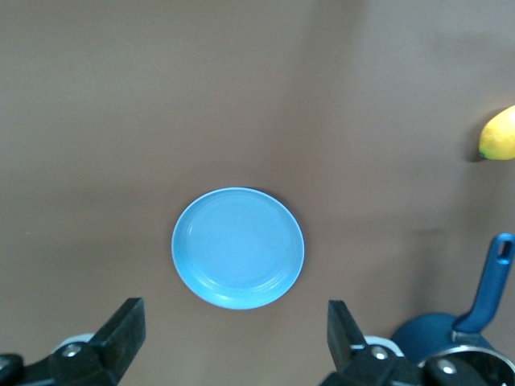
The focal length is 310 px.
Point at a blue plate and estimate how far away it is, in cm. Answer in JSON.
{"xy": [238, 241], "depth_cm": 48.0}
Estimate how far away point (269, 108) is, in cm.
43.0
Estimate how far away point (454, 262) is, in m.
0.478
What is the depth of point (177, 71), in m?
0.422
